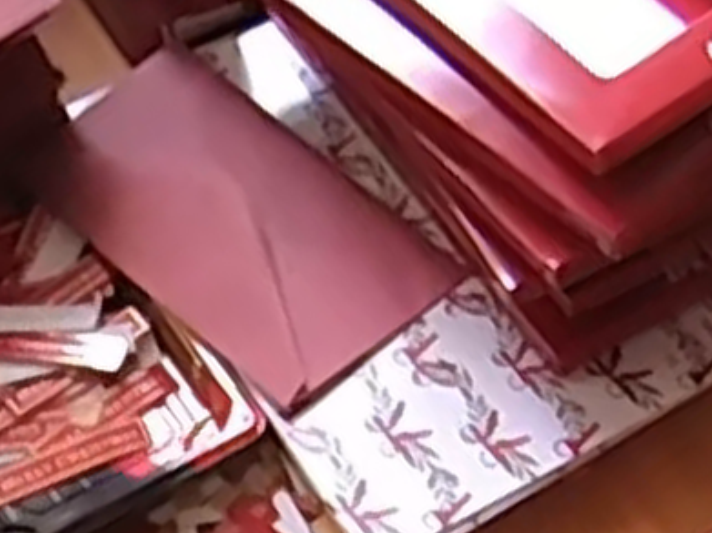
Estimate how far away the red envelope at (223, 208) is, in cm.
54.4
